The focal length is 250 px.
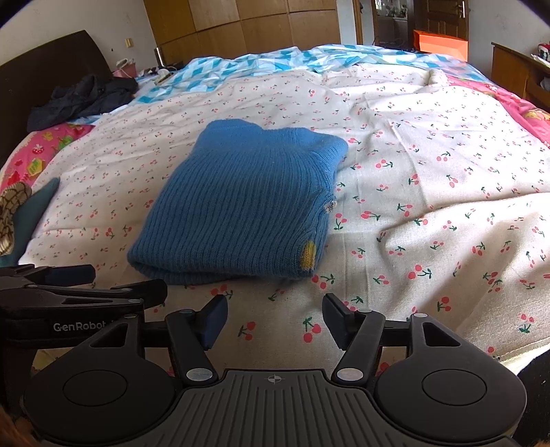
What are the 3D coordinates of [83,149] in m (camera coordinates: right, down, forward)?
(-0.546, -0.251, 0.548)

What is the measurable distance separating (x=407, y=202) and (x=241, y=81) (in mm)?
522

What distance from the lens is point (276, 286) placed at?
0.188 meters

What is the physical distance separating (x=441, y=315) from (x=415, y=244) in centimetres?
6.4

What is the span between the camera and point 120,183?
360mm

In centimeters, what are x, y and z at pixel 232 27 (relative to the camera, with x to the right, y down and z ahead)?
(-37.5, -184.5, 167.6)

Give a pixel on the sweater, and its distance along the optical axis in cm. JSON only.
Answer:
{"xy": [241, 206], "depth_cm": 19.4}

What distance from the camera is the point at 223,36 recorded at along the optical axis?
1.740 meters

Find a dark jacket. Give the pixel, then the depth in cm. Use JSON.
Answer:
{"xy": [83, 100], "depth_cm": 66.7}

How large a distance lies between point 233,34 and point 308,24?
660 mm

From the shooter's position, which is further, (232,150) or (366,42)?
(366,42)

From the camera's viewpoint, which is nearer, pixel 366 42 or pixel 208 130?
pixel 208 130

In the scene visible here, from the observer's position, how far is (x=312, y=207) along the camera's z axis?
0.183 metres

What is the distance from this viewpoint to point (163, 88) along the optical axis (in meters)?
0.835

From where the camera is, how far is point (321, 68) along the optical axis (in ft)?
2.189

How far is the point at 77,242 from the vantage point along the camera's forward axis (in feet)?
0.904

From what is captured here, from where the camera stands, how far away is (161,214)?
21.2 cm

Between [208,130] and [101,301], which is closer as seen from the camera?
[101,301]

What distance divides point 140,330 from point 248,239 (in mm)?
110
